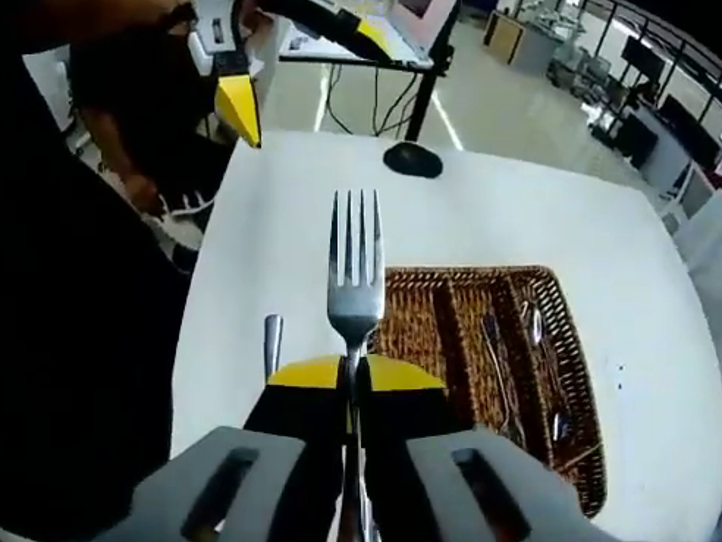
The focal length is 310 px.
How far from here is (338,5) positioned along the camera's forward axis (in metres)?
0.20

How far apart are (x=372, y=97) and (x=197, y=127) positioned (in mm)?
1994

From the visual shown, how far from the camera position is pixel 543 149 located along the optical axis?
2.40 metres

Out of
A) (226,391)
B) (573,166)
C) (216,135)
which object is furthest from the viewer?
(573,166)

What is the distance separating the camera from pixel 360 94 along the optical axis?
2322mm

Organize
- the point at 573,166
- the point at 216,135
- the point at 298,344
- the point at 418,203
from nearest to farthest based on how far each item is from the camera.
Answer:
1. the point at 298,344
2. the point at 418,203
3. the point at 216,135
4. the point at 573,166

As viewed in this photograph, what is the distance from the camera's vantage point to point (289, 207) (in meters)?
0.41

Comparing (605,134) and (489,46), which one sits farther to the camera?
(489,46)

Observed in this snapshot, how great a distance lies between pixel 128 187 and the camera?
2.075 feet

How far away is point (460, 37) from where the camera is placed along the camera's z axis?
168.36 inches

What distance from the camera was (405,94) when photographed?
244.6 centimetres

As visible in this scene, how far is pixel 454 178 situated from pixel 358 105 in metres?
2.07

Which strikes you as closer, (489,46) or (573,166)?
(573,166)

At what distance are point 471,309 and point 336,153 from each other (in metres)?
0.33

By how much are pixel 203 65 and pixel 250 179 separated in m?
0.29

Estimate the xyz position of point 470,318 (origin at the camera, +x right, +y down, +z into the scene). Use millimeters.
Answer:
(133, 60, 362)

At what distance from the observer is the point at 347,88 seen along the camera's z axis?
2354 millimetres

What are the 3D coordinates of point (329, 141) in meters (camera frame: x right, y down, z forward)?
(-0.054, -0.225, 0.508)

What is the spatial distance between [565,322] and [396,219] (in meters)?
0.28

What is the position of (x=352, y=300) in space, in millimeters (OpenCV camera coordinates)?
(-3, 12, 123)

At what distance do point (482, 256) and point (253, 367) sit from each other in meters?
0.33

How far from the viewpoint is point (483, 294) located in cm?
38.2
